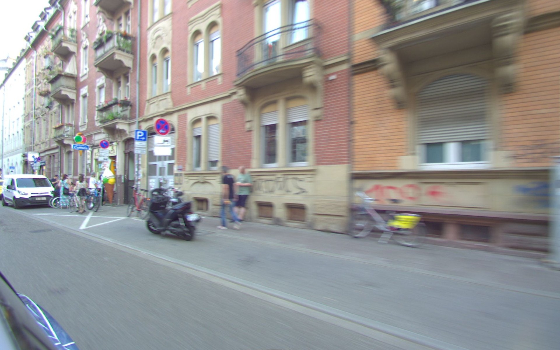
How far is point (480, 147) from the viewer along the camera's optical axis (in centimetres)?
603

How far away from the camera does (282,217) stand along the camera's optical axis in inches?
339

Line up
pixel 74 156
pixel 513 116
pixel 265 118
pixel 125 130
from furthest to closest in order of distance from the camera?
pixel 74 156 → pixel 125 130 → pixel 265 118 → pixel 513 116

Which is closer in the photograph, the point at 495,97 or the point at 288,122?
the point at 495,97

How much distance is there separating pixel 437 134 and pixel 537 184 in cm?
192

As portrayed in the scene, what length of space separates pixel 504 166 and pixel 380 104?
2.74 meters

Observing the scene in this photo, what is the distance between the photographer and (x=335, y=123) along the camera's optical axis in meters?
7.62

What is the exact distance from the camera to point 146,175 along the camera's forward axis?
14915mm

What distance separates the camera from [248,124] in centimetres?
964

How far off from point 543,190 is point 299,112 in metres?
5.72

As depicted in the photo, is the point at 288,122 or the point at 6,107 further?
the point at 6,107

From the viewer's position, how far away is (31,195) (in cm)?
1491

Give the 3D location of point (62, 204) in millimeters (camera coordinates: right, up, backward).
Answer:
(-10889, -1515, -14840)

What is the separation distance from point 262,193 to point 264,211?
0.56 metres

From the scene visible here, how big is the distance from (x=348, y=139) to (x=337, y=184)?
1.16 metres

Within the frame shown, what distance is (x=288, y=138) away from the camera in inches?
348

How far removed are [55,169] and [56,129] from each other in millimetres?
3516

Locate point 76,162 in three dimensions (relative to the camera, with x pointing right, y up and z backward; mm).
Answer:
(-14607, 791, -21368)

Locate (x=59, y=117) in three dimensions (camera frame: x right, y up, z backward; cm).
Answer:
(-1795, 459, -2415)

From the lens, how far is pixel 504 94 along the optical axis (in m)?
5.44

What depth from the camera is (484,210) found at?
556cm

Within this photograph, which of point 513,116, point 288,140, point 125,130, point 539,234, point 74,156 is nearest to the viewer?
point 539,234
